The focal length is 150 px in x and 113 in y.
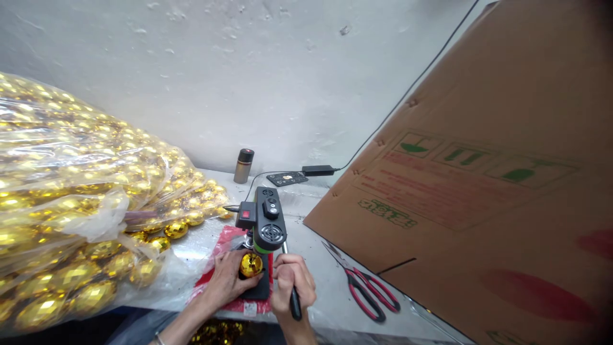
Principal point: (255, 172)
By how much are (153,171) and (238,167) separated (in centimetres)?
32.2

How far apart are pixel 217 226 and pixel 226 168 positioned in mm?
436

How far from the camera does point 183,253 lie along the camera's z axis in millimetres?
377

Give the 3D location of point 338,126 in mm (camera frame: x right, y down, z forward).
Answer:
(363, -267, 653)

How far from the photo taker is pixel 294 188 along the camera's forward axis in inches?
20.91

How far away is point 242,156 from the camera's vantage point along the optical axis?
0.601 metres

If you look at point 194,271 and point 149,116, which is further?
point 149,116

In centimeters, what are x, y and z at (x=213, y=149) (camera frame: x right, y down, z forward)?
(-20.5, -14.7, 73.7)

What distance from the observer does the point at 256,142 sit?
0.687 m

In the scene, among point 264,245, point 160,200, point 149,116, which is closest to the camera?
point 264,245

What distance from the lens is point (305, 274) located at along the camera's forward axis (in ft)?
0.682

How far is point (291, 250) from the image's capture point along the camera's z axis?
440mm

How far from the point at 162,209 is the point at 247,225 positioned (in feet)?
0.837

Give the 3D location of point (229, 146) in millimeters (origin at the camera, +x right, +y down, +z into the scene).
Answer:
(-121, -165, 714)

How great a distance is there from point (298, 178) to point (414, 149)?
32.7 centimetres

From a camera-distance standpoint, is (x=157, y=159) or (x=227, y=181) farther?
(x=227, y=181)

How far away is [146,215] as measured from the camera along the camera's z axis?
0.305 meters

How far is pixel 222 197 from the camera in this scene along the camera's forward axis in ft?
1.705

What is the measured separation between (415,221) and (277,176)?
37.0 centimetres

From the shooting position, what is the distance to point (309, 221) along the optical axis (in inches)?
19.87

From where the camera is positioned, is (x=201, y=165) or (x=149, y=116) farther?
(x=201, y=165)

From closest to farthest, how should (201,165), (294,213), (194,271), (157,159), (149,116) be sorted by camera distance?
(194,271) → (157,159) → (294,213) → (149,116) → (201,165)

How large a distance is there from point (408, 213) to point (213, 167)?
0.769 meters
